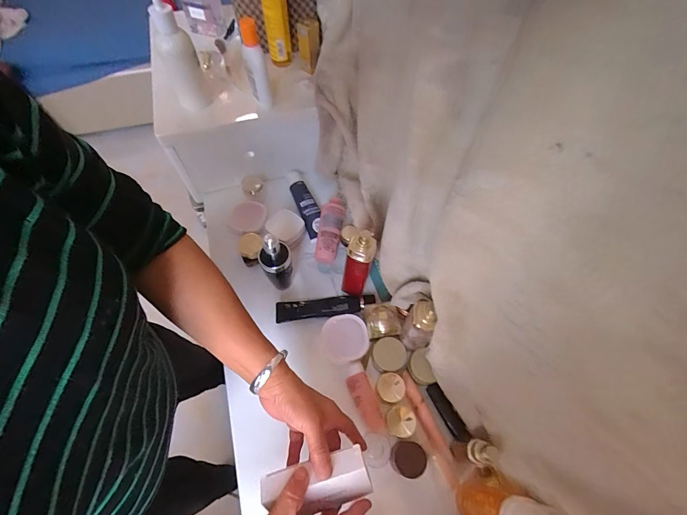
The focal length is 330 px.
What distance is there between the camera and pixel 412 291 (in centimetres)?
46.9

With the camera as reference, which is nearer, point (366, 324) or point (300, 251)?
point (366, 324)

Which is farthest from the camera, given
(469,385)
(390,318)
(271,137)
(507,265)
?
(271,137)

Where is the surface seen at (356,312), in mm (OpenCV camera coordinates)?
(20, 88, 522)

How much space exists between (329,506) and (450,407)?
206mm

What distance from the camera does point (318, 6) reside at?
1.730ft

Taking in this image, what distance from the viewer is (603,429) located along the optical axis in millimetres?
212

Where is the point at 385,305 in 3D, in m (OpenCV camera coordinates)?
(0.065, 0.073, 0.504)

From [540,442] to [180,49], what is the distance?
2.232 ft

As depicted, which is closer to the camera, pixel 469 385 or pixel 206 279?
pixel 206 279

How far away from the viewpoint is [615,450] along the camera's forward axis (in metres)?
0.209

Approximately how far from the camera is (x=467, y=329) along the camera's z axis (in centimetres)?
36.9

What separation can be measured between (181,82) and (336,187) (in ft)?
1.025

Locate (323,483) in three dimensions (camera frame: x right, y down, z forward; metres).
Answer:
(-0.020, 0.230, 0.334)

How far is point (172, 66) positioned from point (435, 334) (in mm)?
559

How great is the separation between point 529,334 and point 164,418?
1.149ft

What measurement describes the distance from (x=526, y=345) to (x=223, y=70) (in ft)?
2.063

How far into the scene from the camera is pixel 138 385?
0.274 m

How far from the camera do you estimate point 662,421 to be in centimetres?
17.4

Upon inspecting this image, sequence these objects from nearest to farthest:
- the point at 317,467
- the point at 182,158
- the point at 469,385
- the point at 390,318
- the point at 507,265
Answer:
the point at 507,265 → the point at 317,467 → the point at 469,385 → the point at 390,318 → the point at 182,158

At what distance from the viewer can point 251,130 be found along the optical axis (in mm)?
657

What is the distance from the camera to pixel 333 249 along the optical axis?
55.4cm

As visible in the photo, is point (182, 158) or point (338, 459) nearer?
point (338, 459)
